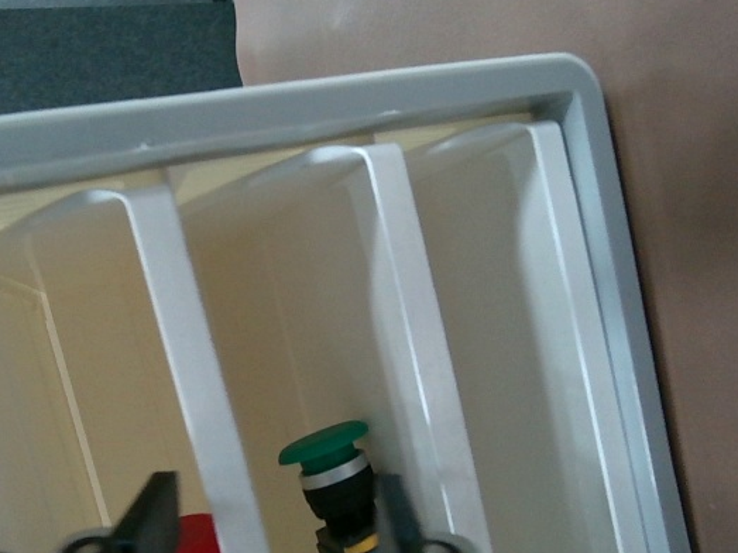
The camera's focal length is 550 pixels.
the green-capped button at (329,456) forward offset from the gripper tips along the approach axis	4.5 cm
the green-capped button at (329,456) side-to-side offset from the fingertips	1.8 cm to the right
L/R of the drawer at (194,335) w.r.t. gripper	Left
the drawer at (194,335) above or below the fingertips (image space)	Above
